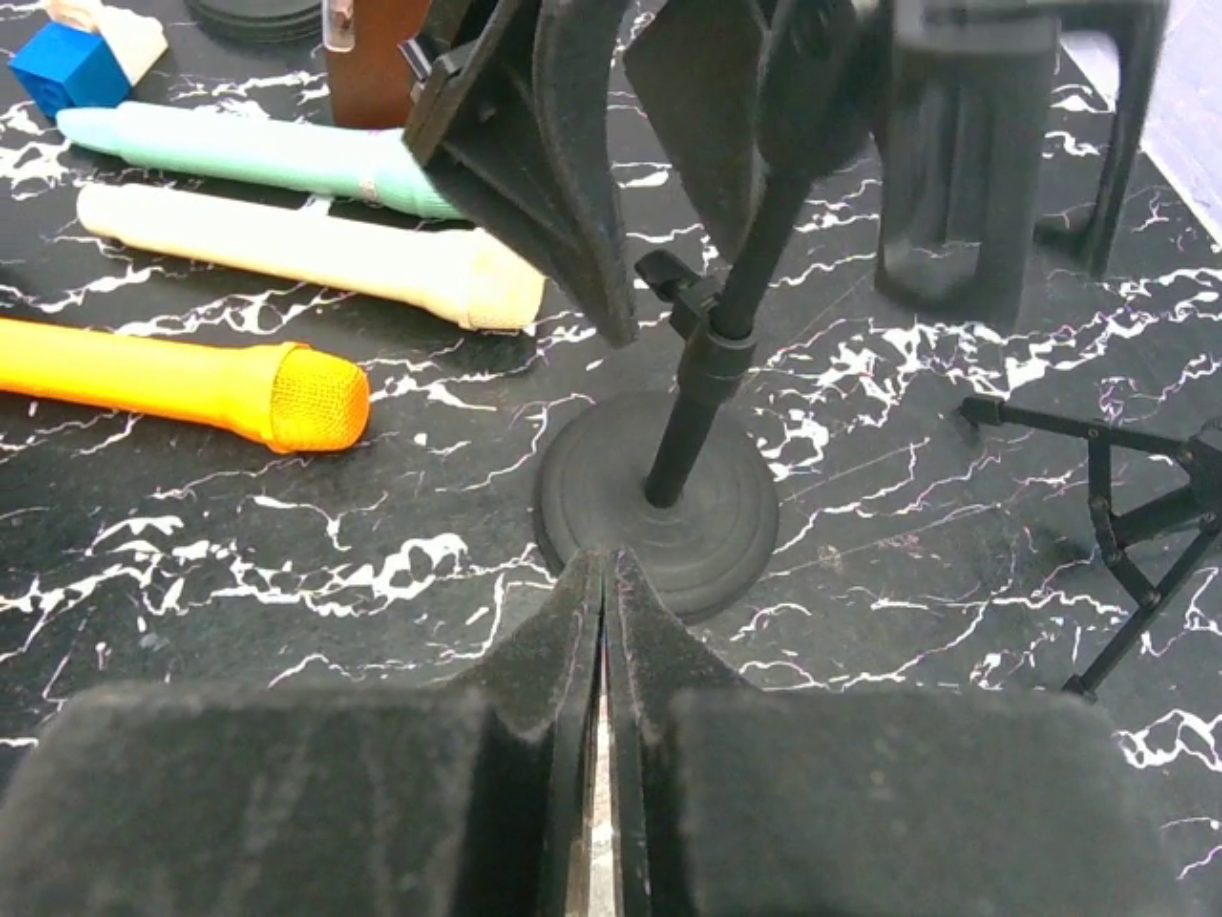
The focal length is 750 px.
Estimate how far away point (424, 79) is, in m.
0.197
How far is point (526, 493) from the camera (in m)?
0.356
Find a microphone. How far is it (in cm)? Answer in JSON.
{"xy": [461, 276], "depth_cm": 35.6}
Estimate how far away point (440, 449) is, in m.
0.361
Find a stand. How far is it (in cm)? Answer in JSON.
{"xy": [1194, 505], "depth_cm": 31.1}
